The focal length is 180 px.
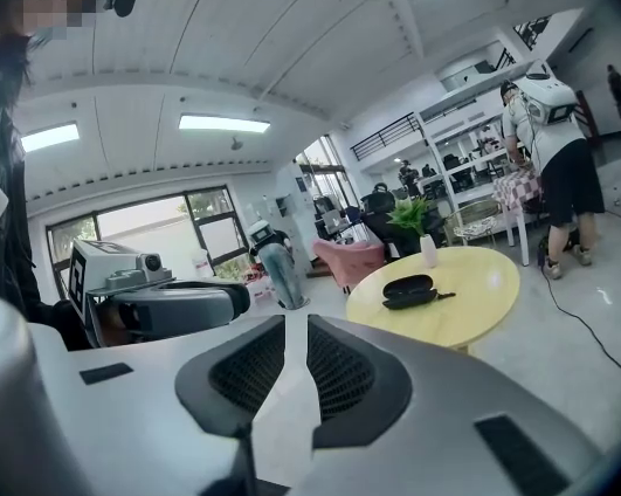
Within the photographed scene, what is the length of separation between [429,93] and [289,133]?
6.403 m

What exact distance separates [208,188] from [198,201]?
0.384 metres

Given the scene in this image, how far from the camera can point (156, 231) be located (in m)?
2.467

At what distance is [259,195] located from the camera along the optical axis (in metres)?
3.861

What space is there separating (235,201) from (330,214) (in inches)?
102.04

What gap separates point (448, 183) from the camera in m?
1.783

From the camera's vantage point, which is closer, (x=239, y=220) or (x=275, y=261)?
(x=275, y=261)

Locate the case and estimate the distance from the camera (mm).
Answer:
(408, 286), 563 mm

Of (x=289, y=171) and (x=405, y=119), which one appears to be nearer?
(x=289, y=171)

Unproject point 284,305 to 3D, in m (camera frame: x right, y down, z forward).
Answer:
(-0.387, 0.896, 2.667)

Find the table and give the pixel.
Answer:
[470,283]

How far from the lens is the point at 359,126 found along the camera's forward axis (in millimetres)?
7122

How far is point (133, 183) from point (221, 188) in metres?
1.775

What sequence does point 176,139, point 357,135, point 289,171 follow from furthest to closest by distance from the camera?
1. point 357,135
2. point 289,171
3. point 176,139

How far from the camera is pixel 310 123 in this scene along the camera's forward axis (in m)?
2.889

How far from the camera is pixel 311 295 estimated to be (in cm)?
287.1

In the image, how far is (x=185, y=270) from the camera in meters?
2.727

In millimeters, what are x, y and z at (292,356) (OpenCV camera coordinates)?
(-162, 1096, 1660)

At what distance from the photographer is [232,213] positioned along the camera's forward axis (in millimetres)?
3543
